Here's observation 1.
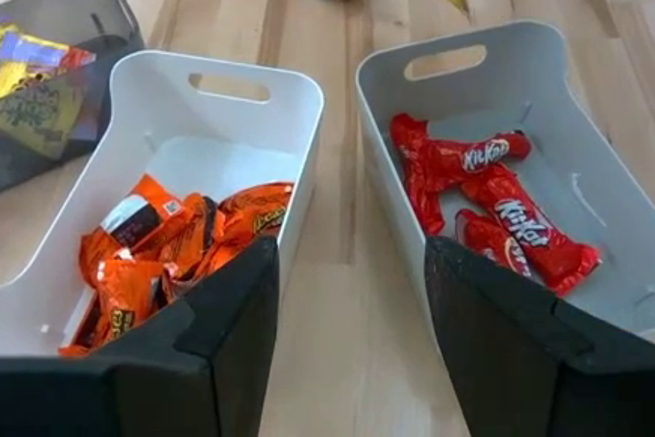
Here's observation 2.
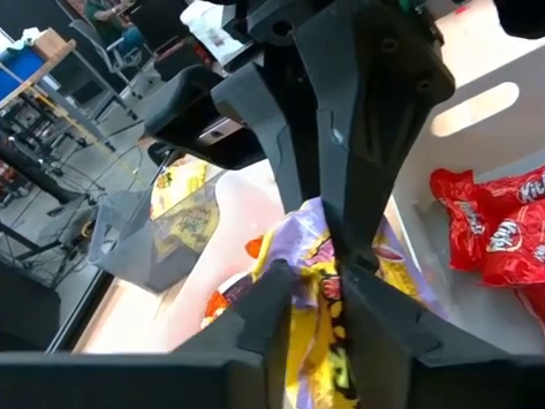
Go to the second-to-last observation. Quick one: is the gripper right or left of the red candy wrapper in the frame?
left
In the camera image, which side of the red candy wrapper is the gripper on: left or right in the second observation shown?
left
